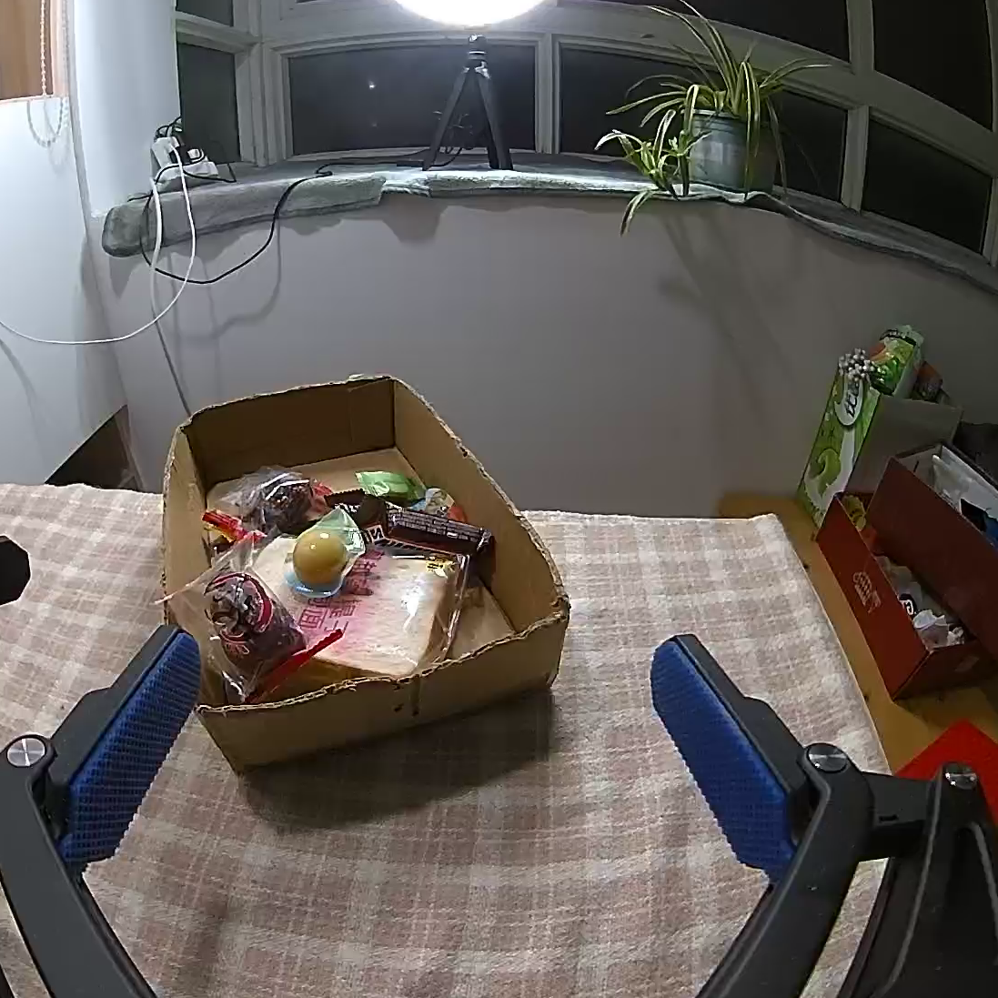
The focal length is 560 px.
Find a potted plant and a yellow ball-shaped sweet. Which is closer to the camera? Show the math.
Potted plant: at (714, 135), depth ~ 49.0 cm
Yellow ball-shaped sweet: at (319, 553), depth ~ 25.7 cm
Compare the depths: 25.7 < 49.0
Answer: yellow ball-shaped sweet
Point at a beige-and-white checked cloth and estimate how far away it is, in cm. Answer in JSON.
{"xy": [517, 886], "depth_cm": 17.4}
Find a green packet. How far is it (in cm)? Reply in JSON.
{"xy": [406, 483], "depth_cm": 38.2}
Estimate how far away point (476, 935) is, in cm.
15.7
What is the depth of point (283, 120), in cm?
120.1
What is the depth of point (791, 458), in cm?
72.4
